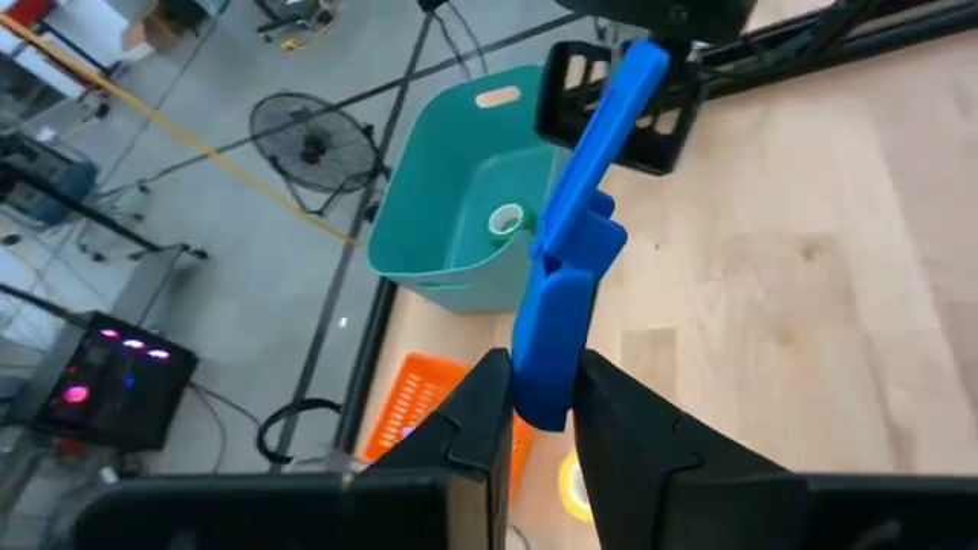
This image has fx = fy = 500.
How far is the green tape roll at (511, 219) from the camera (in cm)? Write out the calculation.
True size ~ 5.6 cm
Edge pixels: (488, 231), (530, 212)
Apparent size = sqrt((530 - 488)**2 + (231 - 212)**2) = 46 px
Distance from the camera = focal length * true size / apparent size = 500 * 5.6 / 46 = 60.9 cm
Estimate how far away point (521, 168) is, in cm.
65.9
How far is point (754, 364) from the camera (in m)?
0.405
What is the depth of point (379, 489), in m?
0.035
